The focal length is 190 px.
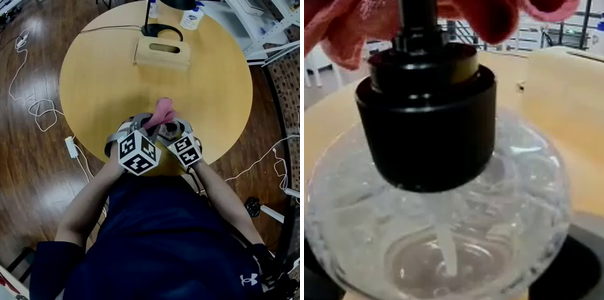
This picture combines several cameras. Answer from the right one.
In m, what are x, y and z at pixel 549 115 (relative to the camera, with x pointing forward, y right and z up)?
(0.275, 0.145, 0.047)

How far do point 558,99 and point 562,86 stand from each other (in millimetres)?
22

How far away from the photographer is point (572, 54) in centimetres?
28.1

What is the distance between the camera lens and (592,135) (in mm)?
231

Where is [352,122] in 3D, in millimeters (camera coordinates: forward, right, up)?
(276, -158, 38)

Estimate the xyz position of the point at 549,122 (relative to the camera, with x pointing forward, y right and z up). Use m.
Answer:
(0.262, 0.137, 0.036)

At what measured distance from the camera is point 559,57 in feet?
0.89

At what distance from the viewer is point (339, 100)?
0.34m

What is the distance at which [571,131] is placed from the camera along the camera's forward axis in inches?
9.51

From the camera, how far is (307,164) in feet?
0.67

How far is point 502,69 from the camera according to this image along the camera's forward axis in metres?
0.46

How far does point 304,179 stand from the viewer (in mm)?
186

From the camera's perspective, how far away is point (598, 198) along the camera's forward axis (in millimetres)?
161
